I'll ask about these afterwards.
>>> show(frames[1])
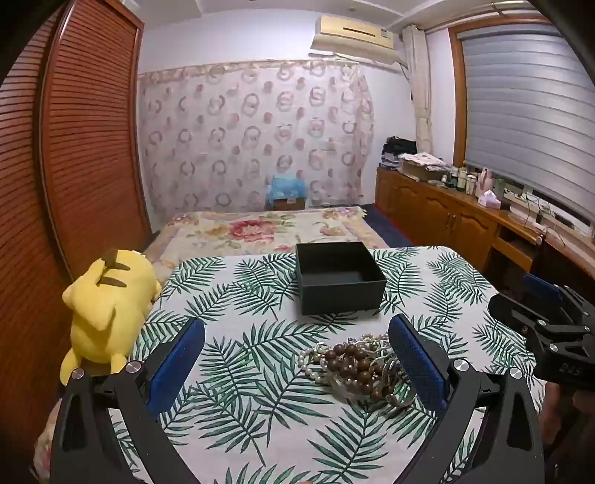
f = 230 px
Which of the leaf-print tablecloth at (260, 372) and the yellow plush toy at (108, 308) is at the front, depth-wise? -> The leaf-print tablecloth.
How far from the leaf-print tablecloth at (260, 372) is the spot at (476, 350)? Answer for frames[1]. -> 1.0 ft.
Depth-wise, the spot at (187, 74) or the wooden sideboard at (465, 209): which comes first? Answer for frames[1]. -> The wooden sideboard at (465, 209).
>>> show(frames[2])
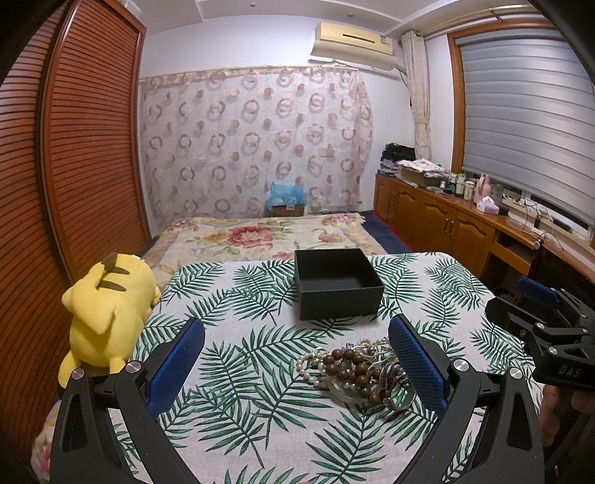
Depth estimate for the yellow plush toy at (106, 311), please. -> 1.3 ft.
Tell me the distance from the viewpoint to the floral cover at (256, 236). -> 4.3 ft.
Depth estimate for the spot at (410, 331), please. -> 0.3 ft.
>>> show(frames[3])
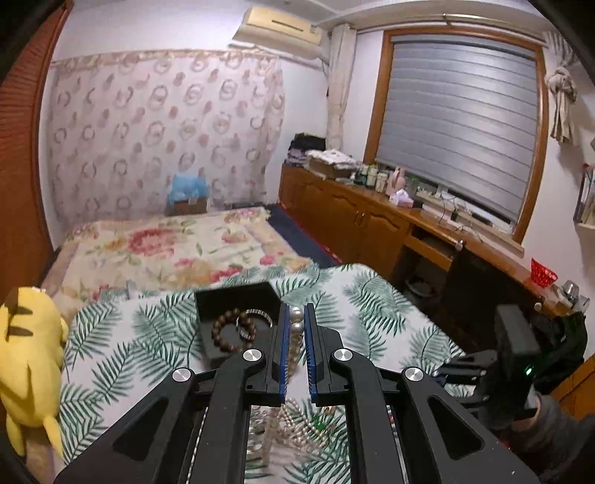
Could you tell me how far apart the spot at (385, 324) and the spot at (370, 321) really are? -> 0.1 ft.
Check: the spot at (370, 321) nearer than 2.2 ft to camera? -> Yep.
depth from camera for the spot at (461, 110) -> 3.7 ft.
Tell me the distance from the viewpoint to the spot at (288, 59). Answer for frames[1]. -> 5.2 ft.
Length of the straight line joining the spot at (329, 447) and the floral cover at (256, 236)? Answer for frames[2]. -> 4.0 ft.
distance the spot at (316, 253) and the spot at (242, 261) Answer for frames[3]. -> 1.3 ft.
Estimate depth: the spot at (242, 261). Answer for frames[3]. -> 3.3 ft.
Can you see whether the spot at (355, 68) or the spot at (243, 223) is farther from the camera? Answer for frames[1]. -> The spot at (355, 68).
